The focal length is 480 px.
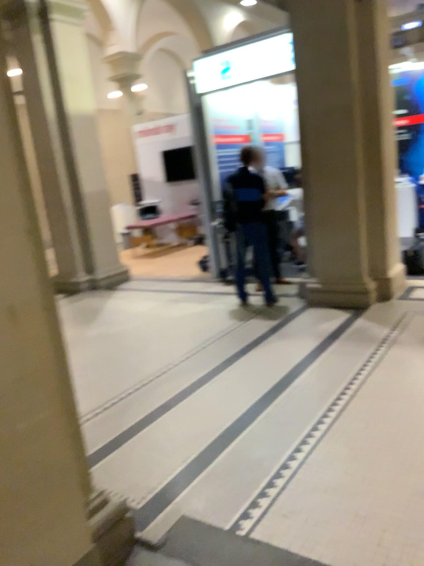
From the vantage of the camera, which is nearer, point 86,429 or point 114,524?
point 114,524

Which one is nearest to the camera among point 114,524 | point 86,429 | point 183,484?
point 114,524

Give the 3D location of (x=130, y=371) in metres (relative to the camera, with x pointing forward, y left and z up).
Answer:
(3.92, 0.66, -0.77)

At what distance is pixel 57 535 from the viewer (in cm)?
164

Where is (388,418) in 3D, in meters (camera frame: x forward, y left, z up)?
(2.76, -1.03, -0.81)

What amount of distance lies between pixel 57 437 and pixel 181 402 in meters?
1.70

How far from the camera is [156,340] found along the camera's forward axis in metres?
4.63

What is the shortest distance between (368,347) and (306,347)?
493mm

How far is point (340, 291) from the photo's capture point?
4789 millimetres

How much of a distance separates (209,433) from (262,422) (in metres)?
0.33

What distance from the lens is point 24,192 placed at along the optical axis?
1.50 m

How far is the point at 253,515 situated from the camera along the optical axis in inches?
82.9

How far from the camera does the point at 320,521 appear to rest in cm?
202

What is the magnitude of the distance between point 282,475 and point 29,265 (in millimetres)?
1610

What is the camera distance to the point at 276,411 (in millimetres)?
2990

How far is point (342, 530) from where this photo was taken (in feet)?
6.43

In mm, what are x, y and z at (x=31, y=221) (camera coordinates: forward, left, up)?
(1539, 580, 179)

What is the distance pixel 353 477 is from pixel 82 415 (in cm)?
181

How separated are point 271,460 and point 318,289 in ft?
8.88

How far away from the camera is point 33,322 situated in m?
1.54

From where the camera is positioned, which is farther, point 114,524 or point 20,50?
point 114,524

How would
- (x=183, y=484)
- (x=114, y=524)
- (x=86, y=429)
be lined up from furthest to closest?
1. (x=86, y=429)
2. (x=183, y=484)
3. (x=114, y=524)
